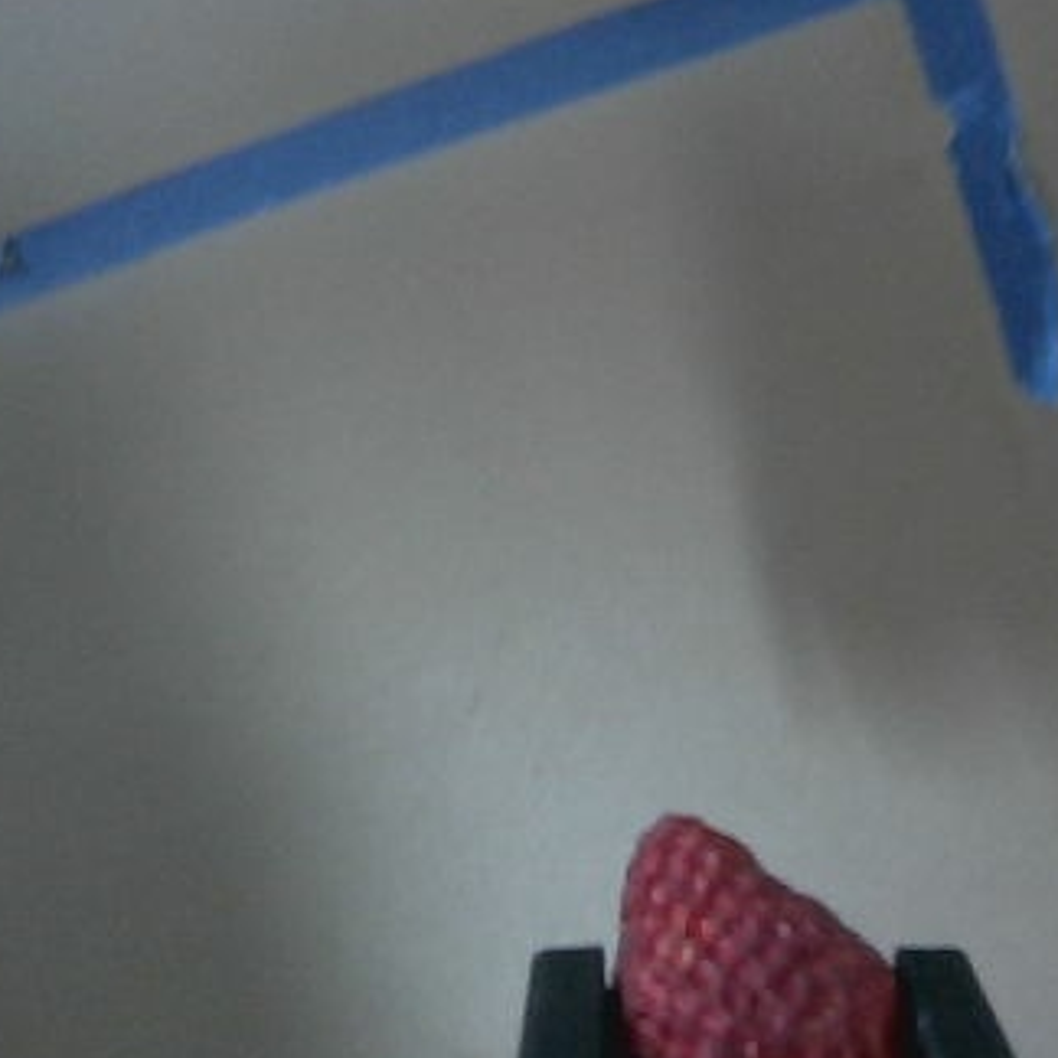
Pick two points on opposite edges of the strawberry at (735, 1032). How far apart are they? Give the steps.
Actual size ≈ 2.6 cm
Endpoints: (622, 1041), (896, 1020)
Size in pixels = sqrt((896 - 622)^2 + (1041 - 1020)^2) = 275 px
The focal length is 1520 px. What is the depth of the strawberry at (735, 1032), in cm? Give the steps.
Depth = focal length * actual size / size in pixels = 1520 * 2.6 / 275 = 14.4 cm
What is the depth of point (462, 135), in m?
0.210
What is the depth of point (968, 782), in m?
0.207
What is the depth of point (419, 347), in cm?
21.4
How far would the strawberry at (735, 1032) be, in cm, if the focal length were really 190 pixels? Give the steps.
Depth = focal length * actual size / size in pixels = 190 * 2.6 / 275 = 1.8 cm
